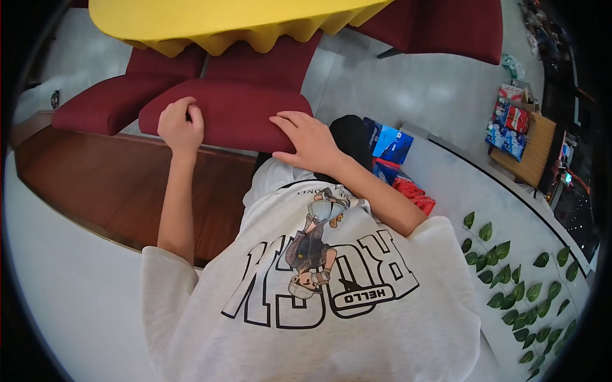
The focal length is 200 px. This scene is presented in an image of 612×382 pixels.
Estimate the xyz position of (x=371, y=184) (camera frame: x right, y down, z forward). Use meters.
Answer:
(0.112, -0.005, 0.333)

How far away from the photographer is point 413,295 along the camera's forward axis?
171 mm

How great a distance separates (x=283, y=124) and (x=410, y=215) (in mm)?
290

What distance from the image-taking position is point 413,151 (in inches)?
48.44

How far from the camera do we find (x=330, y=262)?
22.5 centimetres

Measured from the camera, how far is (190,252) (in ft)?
1.030

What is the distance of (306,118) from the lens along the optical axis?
1.186 ft

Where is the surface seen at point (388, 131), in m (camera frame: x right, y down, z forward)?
(0.528, -0.366, 1.168)

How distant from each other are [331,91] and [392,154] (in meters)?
0.609

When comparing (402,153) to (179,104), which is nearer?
(179,104)

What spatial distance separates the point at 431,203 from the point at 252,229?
1.017 meters

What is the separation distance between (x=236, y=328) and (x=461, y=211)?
1.106m

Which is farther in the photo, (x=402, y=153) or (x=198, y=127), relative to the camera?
(x=402, y=153)

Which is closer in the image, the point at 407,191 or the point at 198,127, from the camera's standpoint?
the point at 198,127

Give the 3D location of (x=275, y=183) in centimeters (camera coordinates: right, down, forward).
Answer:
(-6.8, -0.9, 42.2)

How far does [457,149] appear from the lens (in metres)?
0.918

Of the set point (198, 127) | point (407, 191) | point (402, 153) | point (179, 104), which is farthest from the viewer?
point (402, 153)

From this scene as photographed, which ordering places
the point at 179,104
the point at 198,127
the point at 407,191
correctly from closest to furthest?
the point at 179,104 < the point at 198,127 < the point at 407,191

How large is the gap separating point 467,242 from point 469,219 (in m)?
0.114

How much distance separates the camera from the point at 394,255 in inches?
8.79

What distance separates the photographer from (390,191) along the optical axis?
0.330 meters

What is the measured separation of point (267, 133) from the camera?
36.6cm

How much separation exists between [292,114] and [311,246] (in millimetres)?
250
